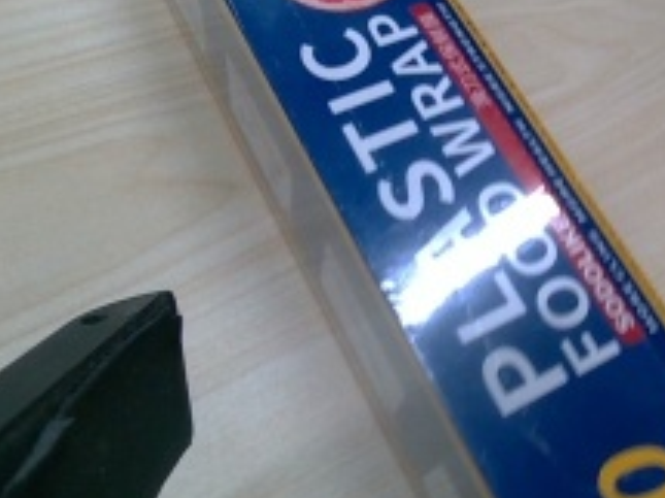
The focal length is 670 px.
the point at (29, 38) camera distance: 20 centimetres.
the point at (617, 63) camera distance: 22 centimetres.
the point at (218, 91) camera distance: 19 centimetres.
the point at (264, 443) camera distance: 16 centimetres.
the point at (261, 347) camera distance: 17 centimetres.
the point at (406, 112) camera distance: 13 centimetres.
